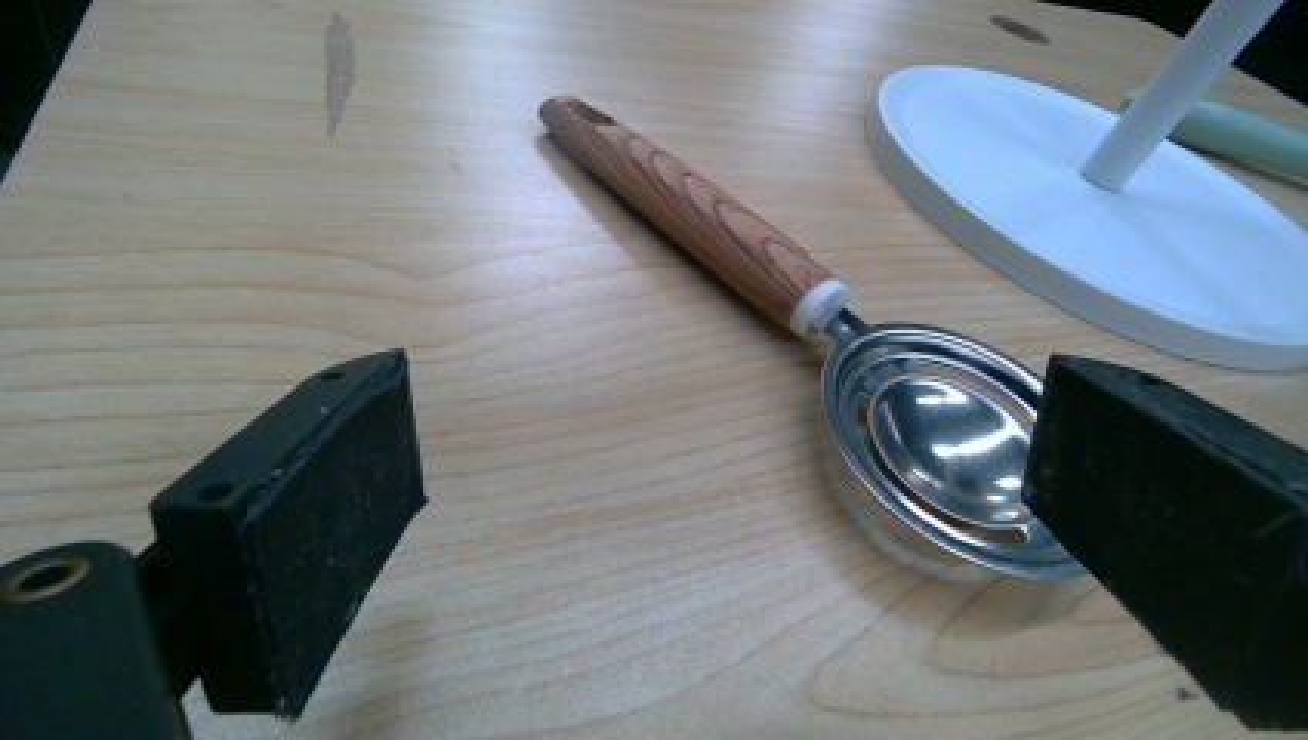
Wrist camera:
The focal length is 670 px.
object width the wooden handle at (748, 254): 1.8 centimeters.
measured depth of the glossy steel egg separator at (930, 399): 16.1 centimeters.
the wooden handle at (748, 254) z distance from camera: 17.9 centimeters.
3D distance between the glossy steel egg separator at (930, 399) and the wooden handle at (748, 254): 5.9 centimeters.
